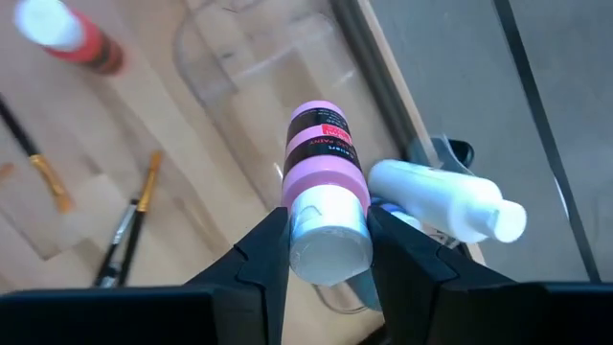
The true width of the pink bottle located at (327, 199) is 3 cm.
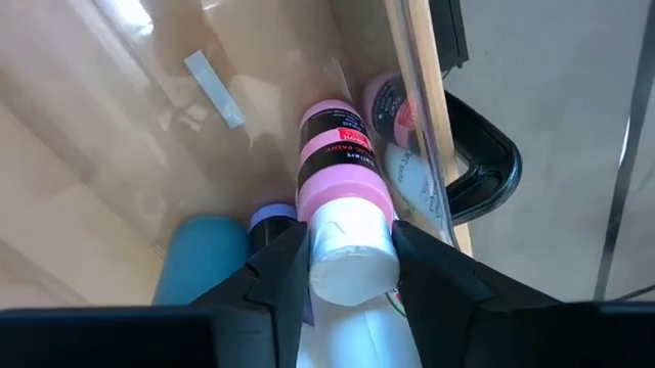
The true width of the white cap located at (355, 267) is 2 cm.
